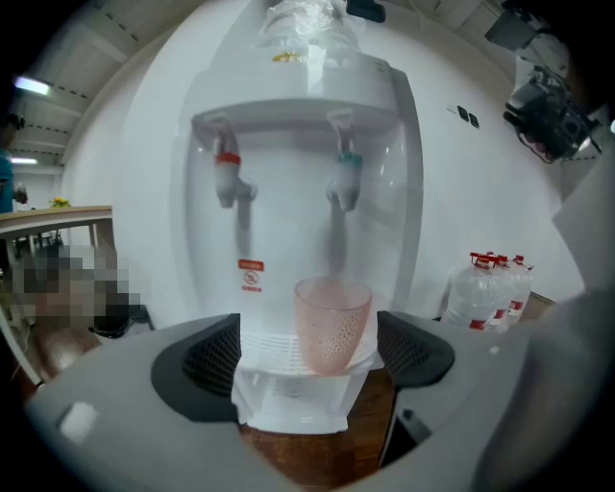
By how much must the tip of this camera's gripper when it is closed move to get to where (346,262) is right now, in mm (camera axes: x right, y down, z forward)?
(38, -31, 65)

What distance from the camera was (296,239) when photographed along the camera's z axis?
0.168 m

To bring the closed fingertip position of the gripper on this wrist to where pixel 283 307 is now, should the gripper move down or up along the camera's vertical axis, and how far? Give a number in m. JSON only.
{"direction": "down", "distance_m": 0.031}

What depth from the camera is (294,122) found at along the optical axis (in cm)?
14.1

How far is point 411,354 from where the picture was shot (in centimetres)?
4.3

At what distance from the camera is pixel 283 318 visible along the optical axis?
19.0 cm

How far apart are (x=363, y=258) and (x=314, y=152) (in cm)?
14.1

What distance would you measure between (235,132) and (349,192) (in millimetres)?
159

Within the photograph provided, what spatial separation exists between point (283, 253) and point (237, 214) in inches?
2.85

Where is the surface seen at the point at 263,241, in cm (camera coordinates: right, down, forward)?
(-5.4, -0.4, 16.7)

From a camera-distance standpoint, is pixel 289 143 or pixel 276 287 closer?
pixel 289 143

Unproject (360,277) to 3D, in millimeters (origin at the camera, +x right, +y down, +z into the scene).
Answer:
(66, 42, 179)

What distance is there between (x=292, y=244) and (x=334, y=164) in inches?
4.16

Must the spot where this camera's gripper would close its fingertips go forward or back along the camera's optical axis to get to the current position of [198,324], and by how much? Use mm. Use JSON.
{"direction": "back", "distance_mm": 51}

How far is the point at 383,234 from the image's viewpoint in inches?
6.66

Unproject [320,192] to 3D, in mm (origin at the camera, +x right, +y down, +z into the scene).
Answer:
(13, -60, 159)

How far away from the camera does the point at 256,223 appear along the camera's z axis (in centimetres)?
16.3

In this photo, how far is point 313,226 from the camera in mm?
166

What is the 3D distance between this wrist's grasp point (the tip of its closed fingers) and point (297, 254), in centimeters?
7.8

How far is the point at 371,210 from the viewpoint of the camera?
0.164m

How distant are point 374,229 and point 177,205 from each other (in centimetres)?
26.0

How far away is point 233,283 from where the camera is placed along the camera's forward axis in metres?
0.178

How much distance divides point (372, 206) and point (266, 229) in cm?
12.9
